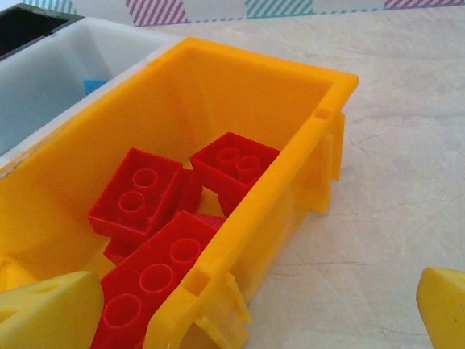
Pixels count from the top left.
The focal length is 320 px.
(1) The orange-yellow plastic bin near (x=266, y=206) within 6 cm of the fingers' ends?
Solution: yes
